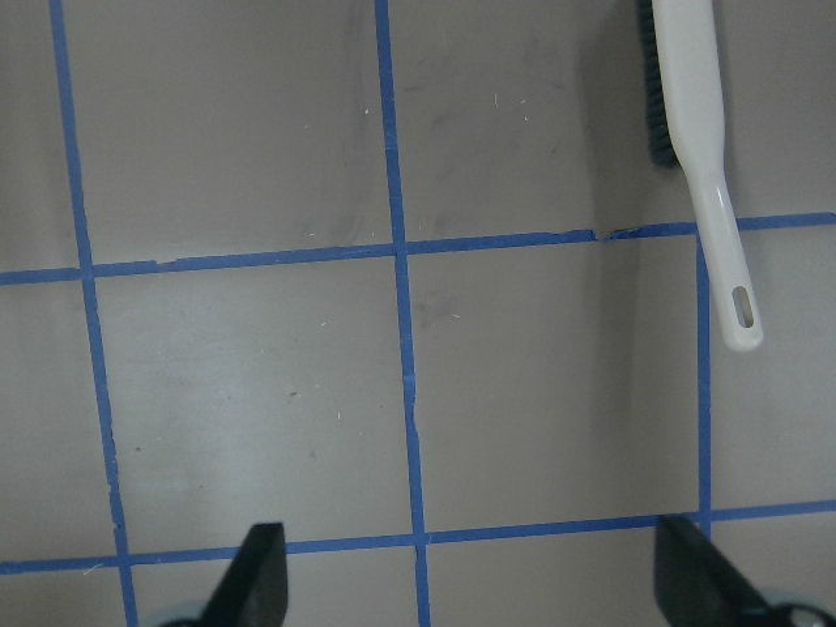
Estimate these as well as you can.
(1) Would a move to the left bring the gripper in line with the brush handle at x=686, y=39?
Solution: nope
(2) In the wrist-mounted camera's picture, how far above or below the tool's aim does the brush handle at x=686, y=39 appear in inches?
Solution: up: 8.6 inches
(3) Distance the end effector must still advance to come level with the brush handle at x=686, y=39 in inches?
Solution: 10.8 inches
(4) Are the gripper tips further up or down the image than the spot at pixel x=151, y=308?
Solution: down
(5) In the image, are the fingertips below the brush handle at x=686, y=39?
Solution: yep
